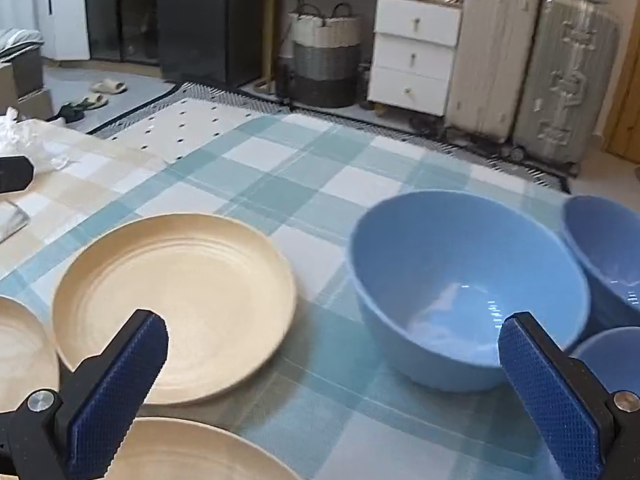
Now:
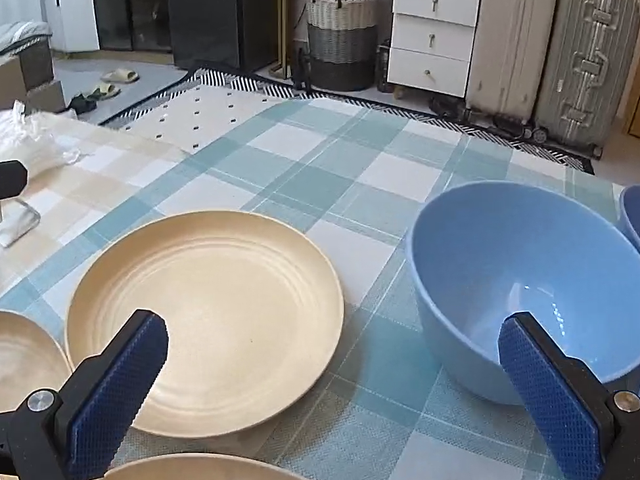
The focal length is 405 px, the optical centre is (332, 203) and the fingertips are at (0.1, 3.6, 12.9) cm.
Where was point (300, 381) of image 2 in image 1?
[251, 362]
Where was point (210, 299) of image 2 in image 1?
[179, 291]
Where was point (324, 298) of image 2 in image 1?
[278, 291]
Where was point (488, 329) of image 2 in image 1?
[427, 325]
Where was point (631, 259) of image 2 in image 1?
[565, 262]
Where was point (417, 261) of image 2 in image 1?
[355, 259]
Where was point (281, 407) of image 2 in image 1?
[232, 382]
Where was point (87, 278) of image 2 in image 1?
[71, 270]
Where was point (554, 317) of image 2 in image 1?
[493, 313]
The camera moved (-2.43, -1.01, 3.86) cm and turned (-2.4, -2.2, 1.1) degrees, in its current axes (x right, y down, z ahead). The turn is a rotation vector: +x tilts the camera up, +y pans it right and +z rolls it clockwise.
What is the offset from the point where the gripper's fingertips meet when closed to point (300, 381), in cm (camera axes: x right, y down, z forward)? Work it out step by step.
In image 1: (251, 362)
Lens distortion: large, but it has little effect on this depth
Without the rotation = (251, 362) rotated by (2.4, 2.2, -1.1) degrees = (271, 343)
Parallax in y = 343 − 381 = -38 px
Pixels from centre = 343 − 203 = 140 px
Depth = (focal length × move down − pixels from centre × move ahead) / parallax = (405 × (-1.01) − 140 × 3.86) / (-38) = (-409.05 − 540.4) / (-38) = -949.45 / (-38) = 25.0 cm
Right of the camera ≈ -2.1 cm
Down from the camera ≈ 11.8 cm
From the fingertips = (right, down, depth) − fingertips = (-2.1, 11.8, 25.0) − (0.1, 3.6, 12.9) = (-2.2, 8.2, 12.1) cm
Between the fingers? no
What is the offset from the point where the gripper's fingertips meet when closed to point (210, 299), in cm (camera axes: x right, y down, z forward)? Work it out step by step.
In image 1: (179, 291)
Lens distortion: too large to triangulate
Estimated depth ≈ 31.3 cm
Right of the camera ≈ -9.9 cm
Down from the camera ≈ 7.8 cm
From the fingertips = (right, down, depth) − fingertips = (-9.9, 7.8, 31.3) − (0.1, 3.6, 12.9) = (-10.0, 4.2, 18.4) cm
Between the fingers? no
